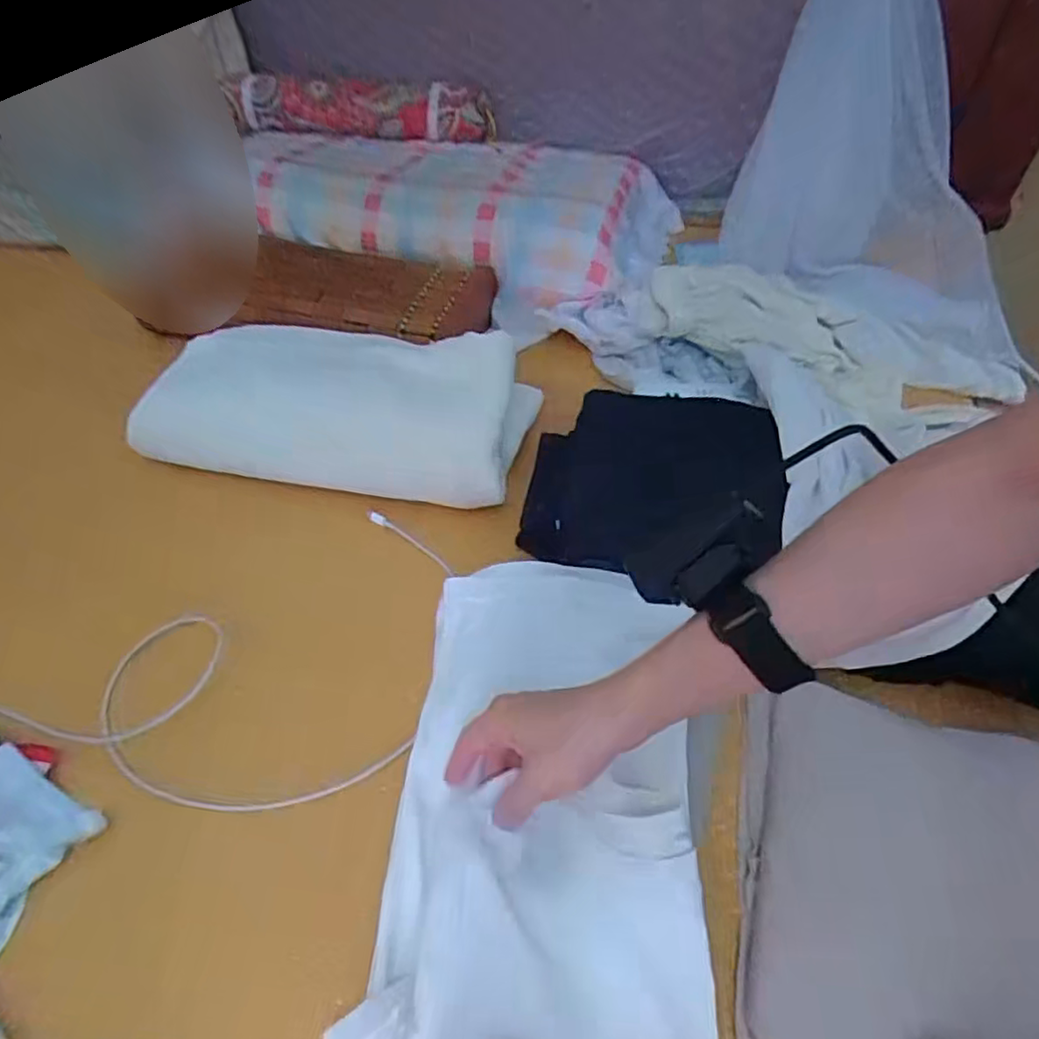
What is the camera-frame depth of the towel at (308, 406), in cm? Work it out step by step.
Opposite edges: (130, 411), (534, 422)
Real size parallel to the image plane: about 38.7 cm
Apparent size = sqrt((534 - 130)^2 + (422 - 411)^2) = 404 px
Focal length: about 650 px
Depth = focal length * real size / apparent size = 650 * 38.7 / 404 = 62.3 cm
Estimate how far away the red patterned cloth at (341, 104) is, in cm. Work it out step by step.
Opposite edges: (228, 102), (493, 113)
Real size parallel to the image plane: about 35.0 cm
Apparent size = sqrt((493 - 228)^2 + (113 - 102)^2) = 265 px
Depth = focal length * real size / apparent size = 650 * 35.0 / 265 = 85.8 cm
